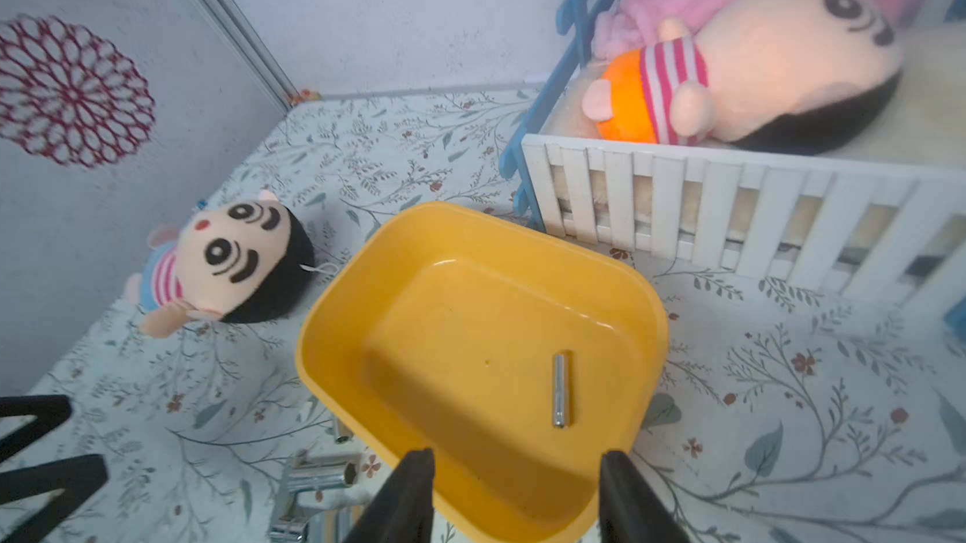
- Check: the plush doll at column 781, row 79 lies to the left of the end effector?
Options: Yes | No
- No
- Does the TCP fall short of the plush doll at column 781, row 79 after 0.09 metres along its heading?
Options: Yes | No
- Yes
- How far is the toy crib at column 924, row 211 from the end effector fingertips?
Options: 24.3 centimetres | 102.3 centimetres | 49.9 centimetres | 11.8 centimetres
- 24.3 centimetres
